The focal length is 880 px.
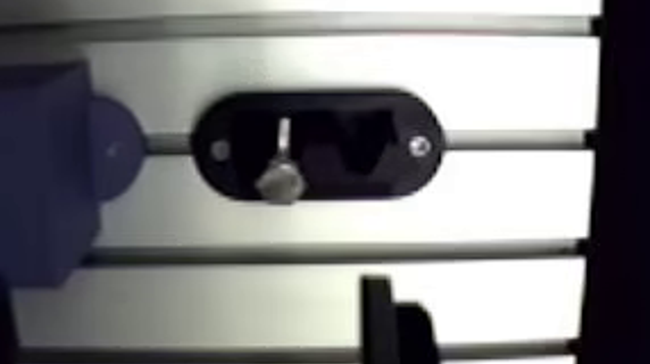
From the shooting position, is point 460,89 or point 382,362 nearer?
point 382,362

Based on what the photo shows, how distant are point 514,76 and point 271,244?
12.8cm

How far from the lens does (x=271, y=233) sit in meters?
0.377

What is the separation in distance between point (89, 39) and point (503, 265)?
0.205 meters

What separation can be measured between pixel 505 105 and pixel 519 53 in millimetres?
23

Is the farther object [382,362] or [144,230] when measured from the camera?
[144,230]

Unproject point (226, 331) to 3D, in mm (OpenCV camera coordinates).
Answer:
(-45, 67, 388)

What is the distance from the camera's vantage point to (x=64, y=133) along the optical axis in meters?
0.318

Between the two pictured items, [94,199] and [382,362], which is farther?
[94,199]

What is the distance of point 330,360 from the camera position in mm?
399

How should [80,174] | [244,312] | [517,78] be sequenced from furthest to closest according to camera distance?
[244,312] > [517,78] > [80,174]

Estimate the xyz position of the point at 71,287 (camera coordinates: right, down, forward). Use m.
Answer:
(-0.115, 0.047, 0.383)

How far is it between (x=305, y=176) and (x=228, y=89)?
5.7 centimetres

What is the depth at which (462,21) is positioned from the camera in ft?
1.186

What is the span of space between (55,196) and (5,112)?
0.117ft

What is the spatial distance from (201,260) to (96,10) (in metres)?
0.119

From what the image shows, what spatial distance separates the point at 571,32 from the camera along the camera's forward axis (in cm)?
36.1

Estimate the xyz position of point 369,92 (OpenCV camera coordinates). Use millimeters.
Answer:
(18, -37, 358)

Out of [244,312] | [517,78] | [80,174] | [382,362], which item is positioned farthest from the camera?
[244,312]

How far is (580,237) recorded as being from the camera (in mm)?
385

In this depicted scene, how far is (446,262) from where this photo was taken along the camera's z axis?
383 millimetres

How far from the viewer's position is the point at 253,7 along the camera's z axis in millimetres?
352

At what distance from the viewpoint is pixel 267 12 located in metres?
0.352
